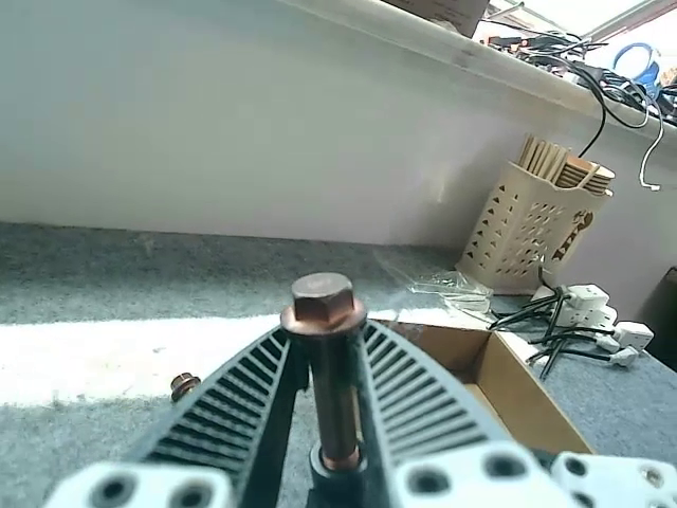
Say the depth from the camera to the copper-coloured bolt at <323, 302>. 12 cm
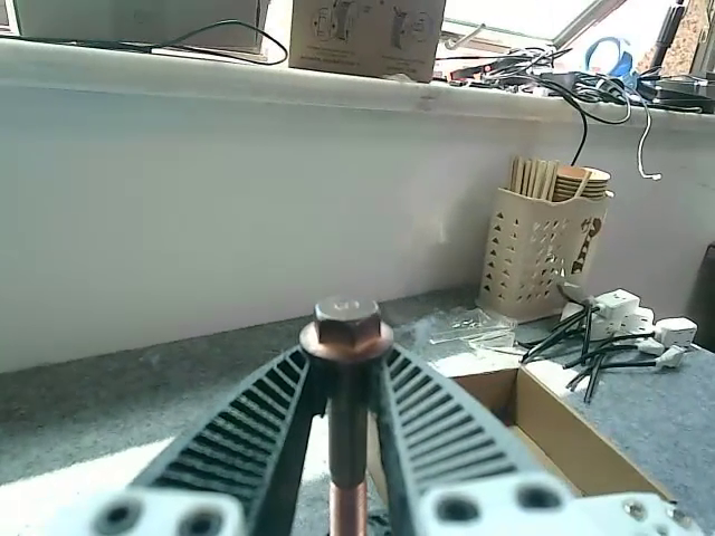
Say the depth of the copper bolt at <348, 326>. 11 cm
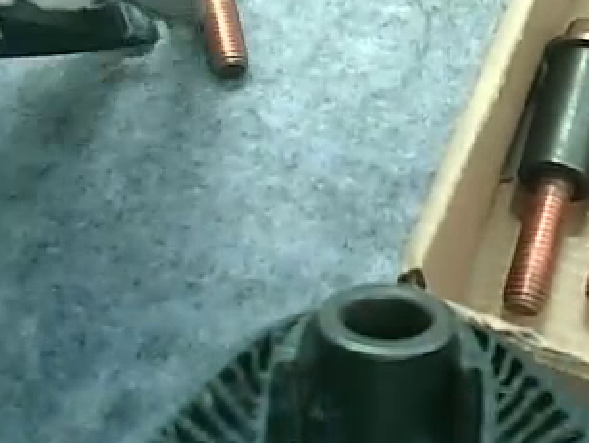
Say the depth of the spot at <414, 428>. 11 cm
